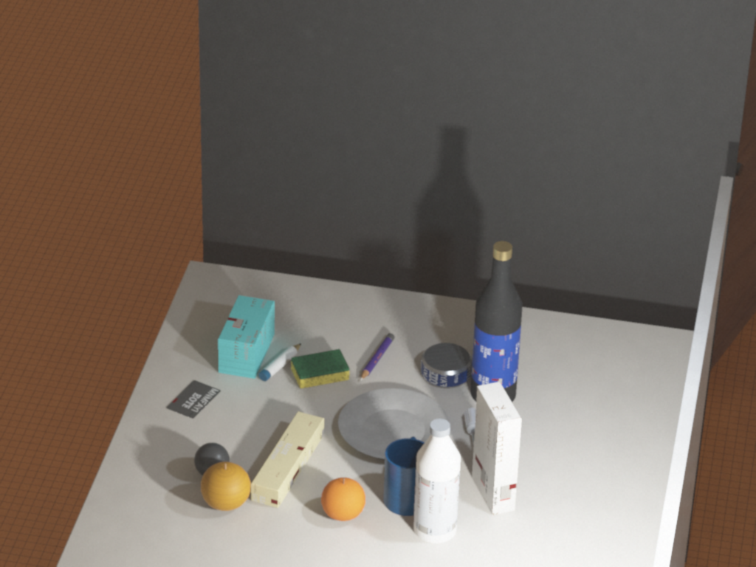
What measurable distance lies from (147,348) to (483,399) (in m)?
1.558

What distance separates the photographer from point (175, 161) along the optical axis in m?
6.095

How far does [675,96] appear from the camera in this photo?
14.610ft

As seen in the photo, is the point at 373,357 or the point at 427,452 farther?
the point at 373,357

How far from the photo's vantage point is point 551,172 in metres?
4.593

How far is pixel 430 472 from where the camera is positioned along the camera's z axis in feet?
13.258

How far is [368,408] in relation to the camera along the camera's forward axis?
14.333 ft

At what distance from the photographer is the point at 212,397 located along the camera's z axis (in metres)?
4.394

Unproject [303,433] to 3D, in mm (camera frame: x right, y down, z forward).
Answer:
(-120, 240, 4272)

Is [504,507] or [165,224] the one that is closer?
[504,507]

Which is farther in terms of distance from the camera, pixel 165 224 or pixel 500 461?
pixel 165 224

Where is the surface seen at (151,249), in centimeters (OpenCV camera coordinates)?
(-49.5, -7.5, 582.0)

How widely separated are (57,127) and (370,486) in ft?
7.247

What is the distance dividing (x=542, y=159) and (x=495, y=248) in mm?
390

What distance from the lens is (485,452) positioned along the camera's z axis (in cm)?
415.6

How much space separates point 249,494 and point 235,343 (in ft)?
1.087

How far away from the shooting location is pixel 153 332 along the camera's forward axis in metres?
5.583

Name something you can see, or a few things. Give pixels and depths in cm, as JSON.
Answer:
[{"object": "marker", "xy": [377, 355], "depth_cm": 447.4}]
